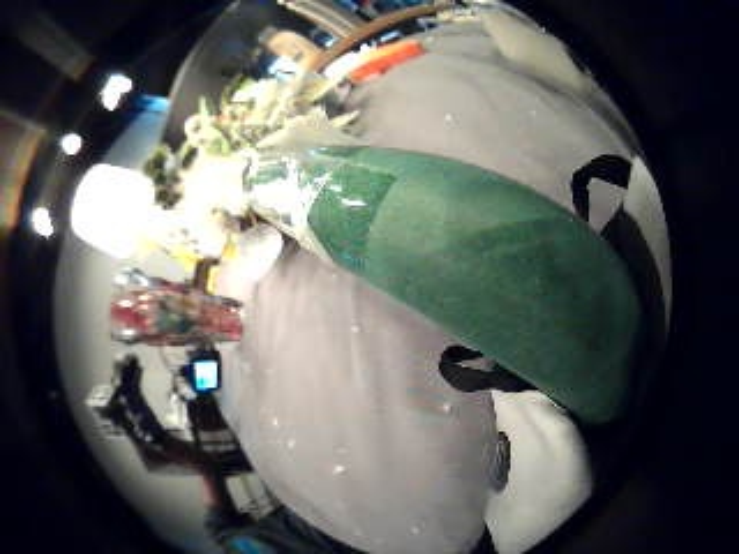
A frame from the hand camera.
The z-distance from the camera to point (299,370) is 0.148 m.
